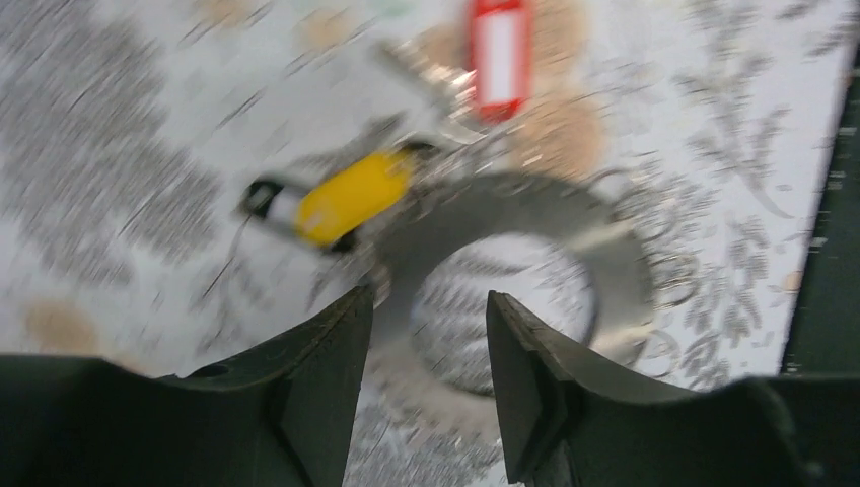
> Which side of the yellow-tagged key at x=368, y=187 are the jaws on in the picture, left or right?
A: right B: left
A
> Which side is the yellow-tagged key at x=368, y=187 on compared to the red-tagged key at x=500, y=20 in the image, right or left?
A: right B: left
B
> With the yellow-tagged key at x=368, y=187 as the fixed target, is the red-tagged key at x=500, y=20 moved down or up in the image?
A: down B: up
A
